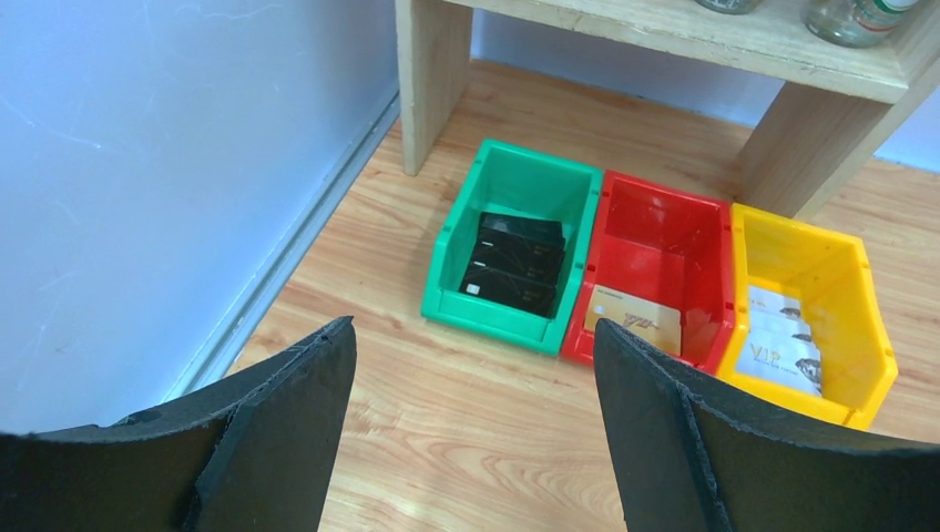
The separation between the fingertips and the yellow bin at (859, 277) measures 42 cm.
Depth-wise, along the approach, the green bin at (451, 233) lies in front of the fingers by 19 cm.
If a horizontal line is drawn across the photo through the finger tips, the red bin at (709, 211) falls above it.
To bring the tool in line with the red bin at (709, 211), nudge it right.
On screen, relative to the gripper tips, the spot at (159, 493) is lower.
